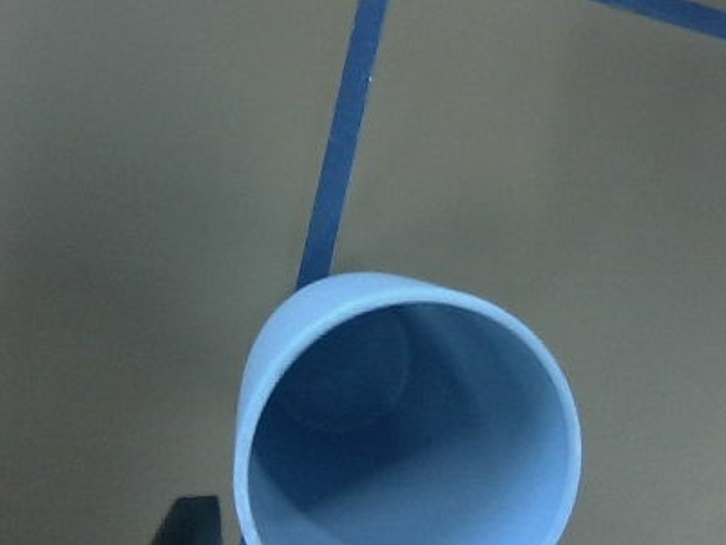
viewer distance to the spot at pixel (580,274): 302 millimetres
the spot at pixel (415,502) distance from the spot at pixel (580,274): 109 millimetres
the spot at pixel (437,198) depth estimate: 289 millimetres
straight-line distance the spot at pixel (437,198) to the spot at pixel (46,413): 145 millimetres
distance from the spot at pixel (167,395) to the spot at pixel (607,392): 156 millimetres
